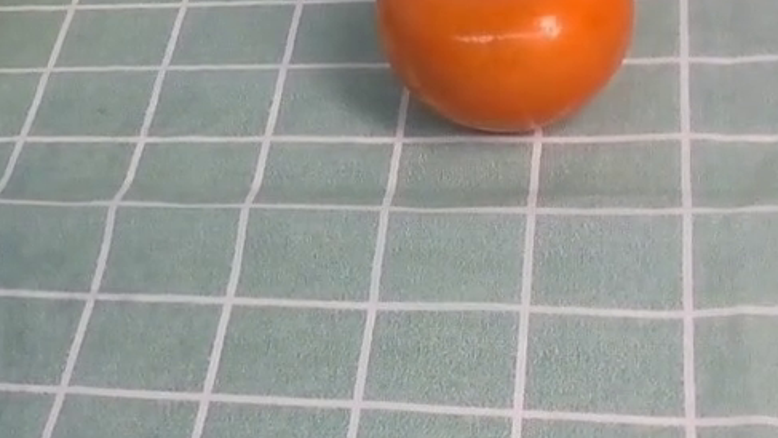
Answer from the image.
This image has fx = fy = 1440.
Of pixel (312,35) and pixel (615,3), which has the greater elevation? pixel (615,3)
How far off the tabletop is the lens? roughly 35.2 centimeters
